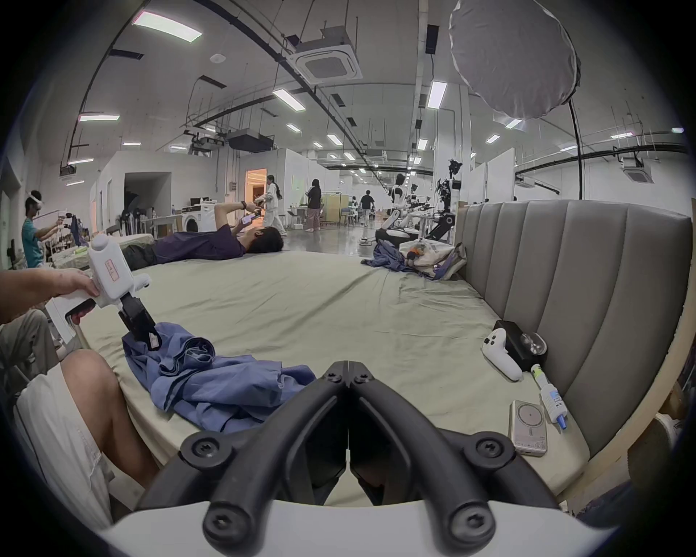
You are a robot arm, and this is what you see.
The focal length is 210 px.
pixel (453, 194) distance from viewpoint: 215.0 cm.
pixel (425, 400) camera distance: 26.3 cm.
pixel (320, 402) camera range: 7.4 cm.
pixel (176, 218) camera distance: 274.4 cm.
